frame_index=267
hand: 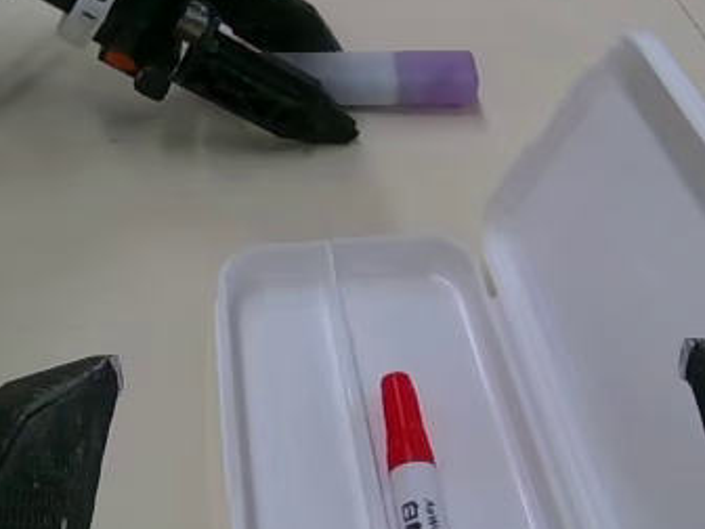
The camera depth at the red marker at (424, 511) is 23 centimeters.
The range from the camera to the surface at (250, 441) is 25 centimeters.
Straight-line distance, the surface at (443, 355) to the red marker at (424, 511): 6 centimeters.
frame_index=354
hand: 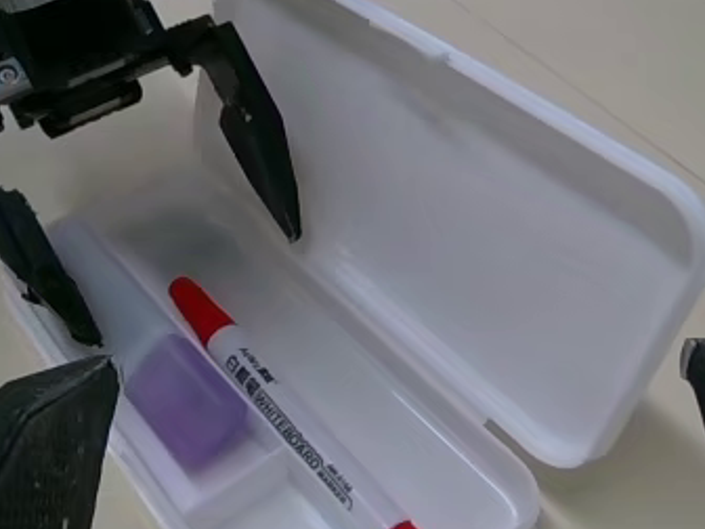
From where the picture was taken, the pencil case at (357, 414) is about 27 centimeters away.
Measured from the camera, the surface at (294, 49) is 29 centimeters away.
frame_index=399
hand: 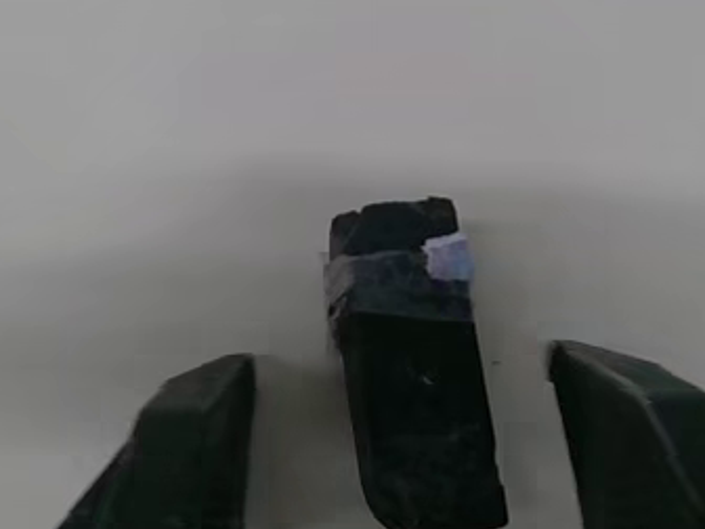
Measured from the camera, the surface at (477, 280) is 11 centimeters away.
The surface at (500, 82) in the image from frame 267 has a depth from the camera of 37 centimeters.
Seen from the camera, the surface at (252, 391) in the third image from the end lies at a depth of 26 centimeters.
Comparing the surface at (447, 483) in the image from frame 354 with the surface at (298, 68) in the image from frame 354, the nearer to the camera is the surface at (447, 483) in the image from frame 354.
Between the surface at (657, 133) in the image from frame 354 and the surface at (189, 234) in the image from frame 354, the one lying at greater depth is the surface at (657, 133) in the image from frame 354.
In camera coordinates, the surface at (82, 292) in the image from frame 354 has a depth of 30 centimeters.
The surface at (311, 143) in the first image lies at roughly 34 centimeters from the camera.
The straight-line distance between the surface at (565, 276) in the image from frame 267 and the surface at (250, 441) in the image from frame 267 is 11 centimeters.
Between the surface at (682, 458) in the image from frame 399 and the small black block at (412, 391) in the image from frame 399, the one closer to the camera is the surface at (682, 458) in the image from frame 399.
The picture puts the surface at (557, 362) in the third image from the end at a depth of 25 centimeters.
